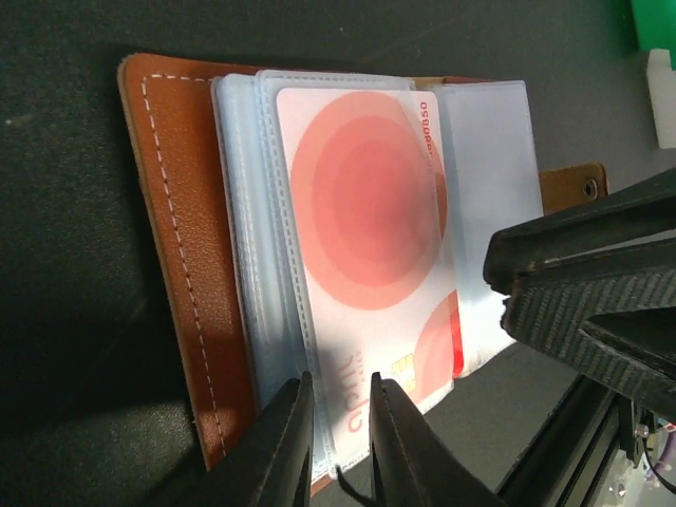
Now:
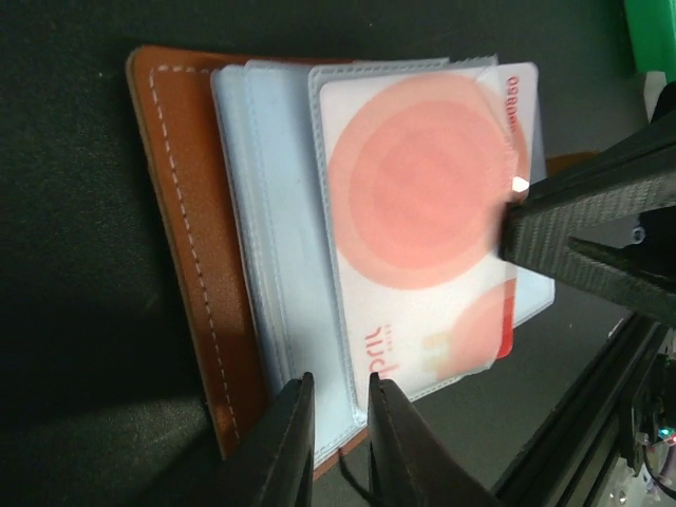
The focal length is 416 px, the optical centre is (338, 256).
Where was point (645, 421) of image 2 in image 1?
[645, 414]
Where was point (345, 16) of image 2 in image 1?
[313, 22]
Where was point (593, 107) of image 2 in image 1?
[592, 93]
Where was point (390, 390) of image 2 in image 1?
on the gripper
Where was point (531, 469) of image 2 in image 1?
[529, 472]
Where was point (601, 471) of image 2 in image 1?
[600, 465]
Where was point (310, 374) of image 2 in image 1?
on the gripper
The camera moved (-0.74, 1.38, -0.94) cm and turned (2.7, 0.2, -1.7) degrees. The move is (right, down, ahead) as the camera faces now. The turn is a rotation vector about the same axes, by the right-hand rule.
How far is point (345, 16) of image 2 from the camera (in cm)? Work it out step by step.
Same point in image 1: (313, 22)
Lens distortion: small
Corrected for the turn = (313, 22) rotated by (-2.7, -0.2, 1.7) degrees = (319, 46)
Disparity in y = 46 - 16 = 30 px
Pixels from centre = 46 - 256 = -210 px
Depth = (focal length · move down - pixels from centre · move ahead) / disparity = (416 · 1.38 - (-210) · (-0.94)) / 30 = (574.08 - 197.4) / 30 = 376.68 / 30 = 12.6 cm
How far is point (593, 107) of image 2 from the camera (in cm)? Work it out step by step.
Same point in image 1: (592, 93)
Lens distortion: small
Corrected for the turn = (592, 93) rotated by (-2.7, -0.2, 1.7) degrees = (590, 123)
Disparity in y = 123 - 107 = 16 px
Pixels from centre = 123 - 256 = -133 px
Depth = (focal length · move down - pixels from centre · move ahead) / disparity = (416 · 1.38 - (-133) · (-0.94)) / 16 = (574.08 - 125.02) / 16 = 449.06 / 16 = 28.1 cm
